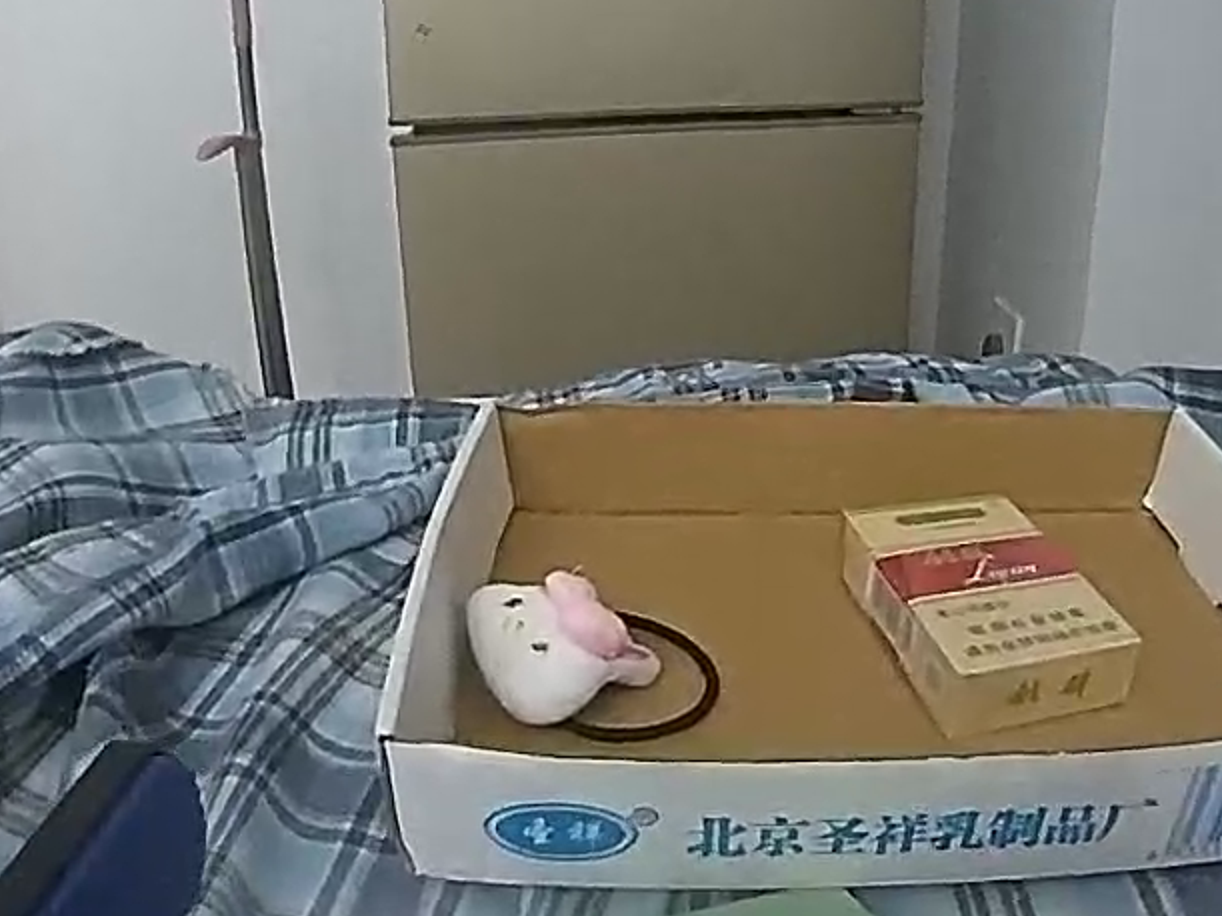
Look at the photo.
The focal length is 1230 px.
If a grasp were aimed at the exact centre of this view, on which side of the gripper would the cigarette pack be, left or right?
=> right
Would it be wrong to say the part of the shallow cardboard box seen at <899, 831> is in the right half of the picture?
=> no
